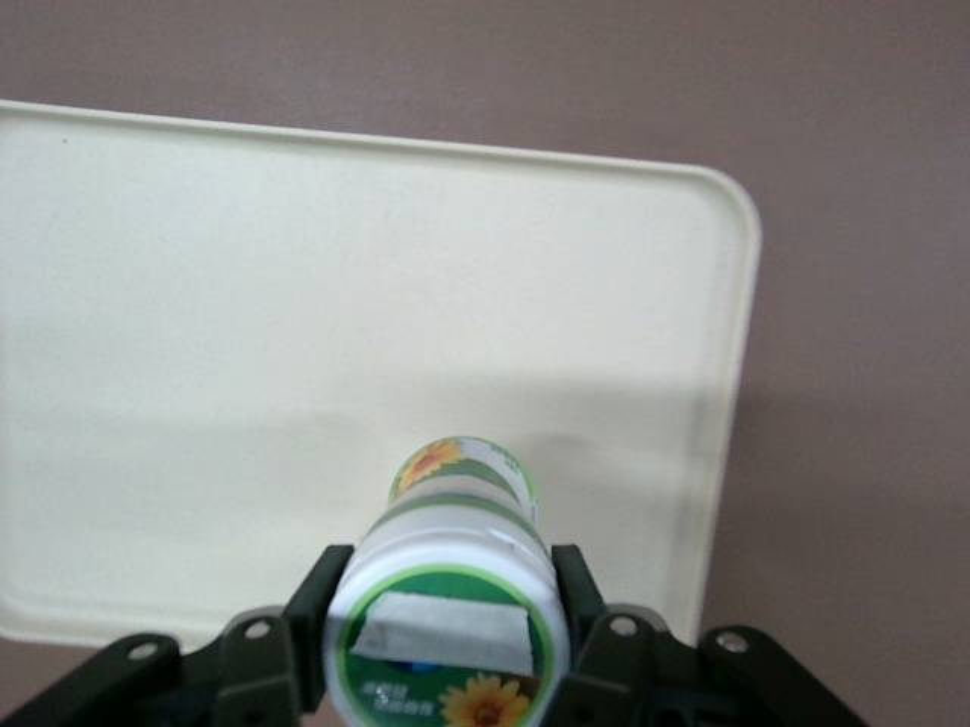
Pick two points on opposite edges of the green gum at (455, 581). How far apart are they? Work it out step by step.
Real size ~ 4.6 cm
Edges: (340, 581), (556, 581)
Apparent size = 556 - 340 = 216 px
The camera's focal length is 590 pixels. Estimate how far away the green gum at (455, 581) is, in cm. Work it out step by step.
Distance from the camera = focal length * real size / apparent size = 590 * 4.6 / 216 = 12.6 cm
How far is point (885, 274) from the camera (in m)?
0.283
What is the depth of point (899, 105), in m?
0.271
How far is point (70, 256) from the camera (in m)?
0.284
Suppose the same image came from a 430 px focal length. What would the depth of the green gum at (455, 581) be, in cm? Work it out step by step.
Distance from the camera = focal length * real size / apparent size = 430 * 4.6 / 216 = 9.2 cm
